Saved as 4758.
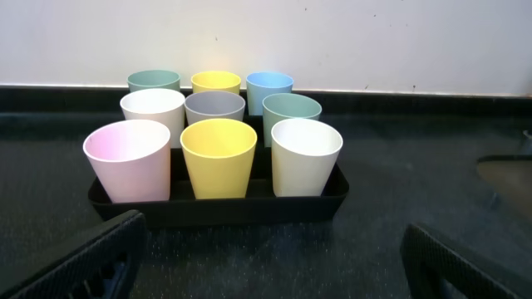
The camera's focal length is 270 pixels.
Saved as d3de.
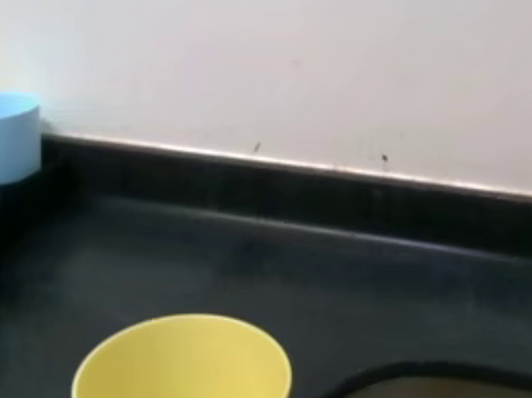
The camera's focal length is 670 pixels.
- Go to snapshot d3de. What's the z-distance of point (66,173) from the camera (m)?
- ~0.563 meters
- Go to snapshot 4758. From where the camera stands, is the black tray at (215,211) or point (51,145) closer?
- the black tray at (215,211)
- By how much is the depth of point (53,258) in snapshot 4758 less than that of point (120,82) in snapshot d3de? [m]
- 0.480 meters
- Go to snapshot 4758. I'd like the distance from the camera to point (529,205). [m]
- ~0.351 meters
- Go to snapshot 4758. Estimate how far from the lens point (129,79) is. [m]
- ~0.378 meters
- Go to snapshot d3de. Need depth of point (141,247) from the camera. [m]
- ~0.498 meters
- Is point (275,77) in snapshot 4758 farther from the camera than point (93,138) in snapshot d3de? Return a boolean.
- false
